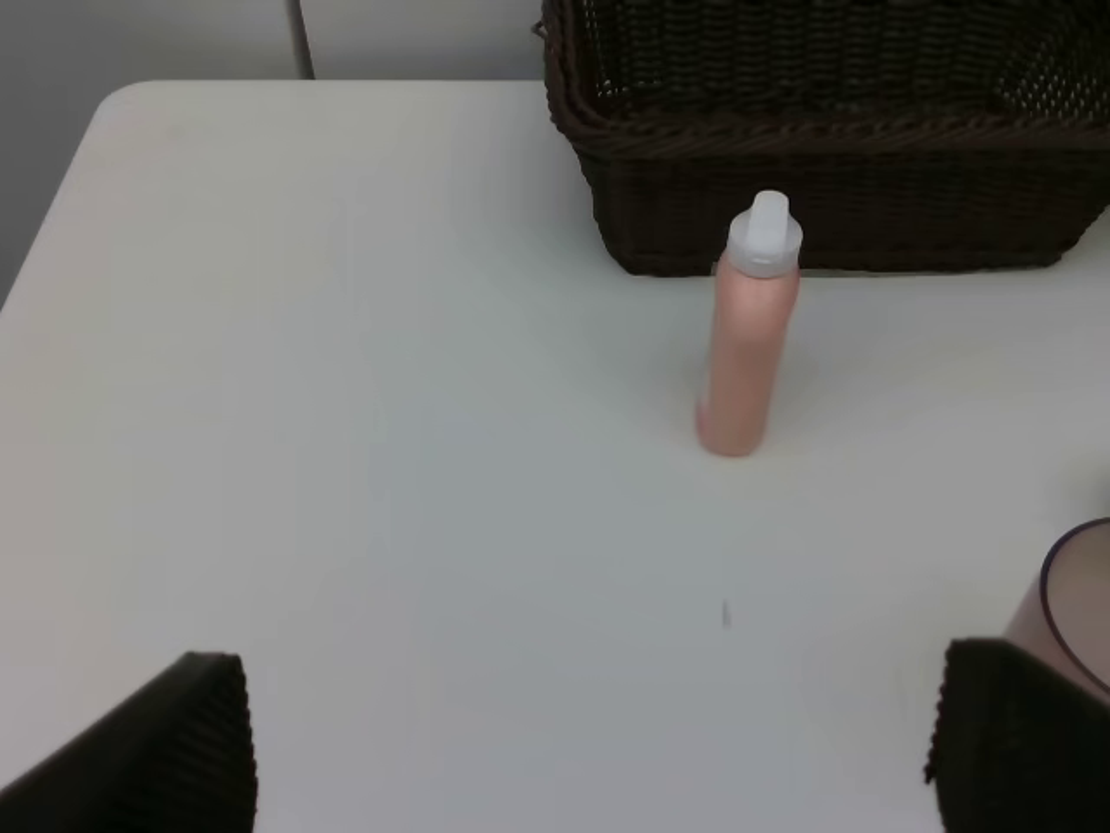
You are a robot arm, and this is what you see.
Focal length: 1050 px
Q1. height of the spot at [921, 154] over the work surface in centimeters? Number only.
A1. 8.7

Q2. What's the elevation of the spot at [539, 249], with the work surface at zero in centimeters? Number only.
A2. 0.0

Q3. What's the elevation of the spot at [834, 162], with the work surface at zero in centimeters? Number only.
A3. 8.1

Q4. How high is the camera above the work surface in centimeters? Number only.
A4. 36.3

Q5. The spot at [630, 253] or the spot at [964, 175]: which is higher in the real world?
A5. spot at [964, 175]

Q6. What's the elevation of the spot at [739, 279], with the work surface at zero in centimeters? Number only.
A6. 9.6

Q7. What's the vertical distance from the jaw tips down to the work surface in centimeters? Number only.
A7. 25.0

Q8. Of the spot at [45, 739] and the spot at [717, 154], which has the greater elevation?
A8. spot at [717, 154]

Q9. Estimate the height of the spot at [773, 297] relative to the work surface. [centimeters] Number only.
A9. 9.3

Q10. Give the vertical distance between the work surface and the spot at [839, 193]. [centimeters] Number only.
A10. 6.1

